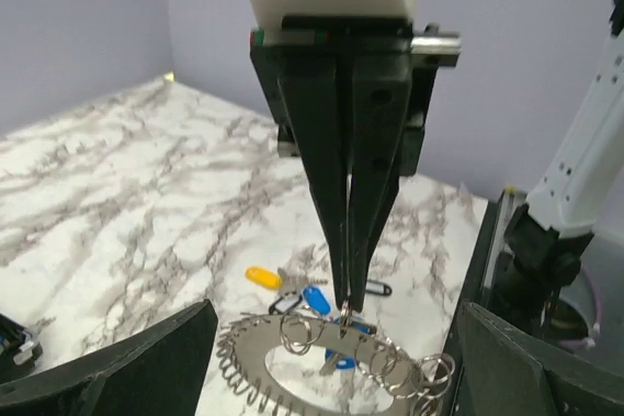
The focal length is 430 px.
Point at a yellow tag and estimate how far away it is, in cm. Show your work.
Location: (259, 276)
Opposite edges: (247, 271), (280, 284)
Apparent span = sqrt((280 - 247)**2 + (284 - 271)**2) = 35 px
True span ~ 4.4 cm
Distance = focal length * true span / apparent span = 430 * 4.4 / 35 = 54.1 cm
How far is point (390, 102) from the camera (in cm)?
15.9
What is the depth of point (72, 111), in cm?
72.4
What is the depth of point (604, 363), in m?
0.536
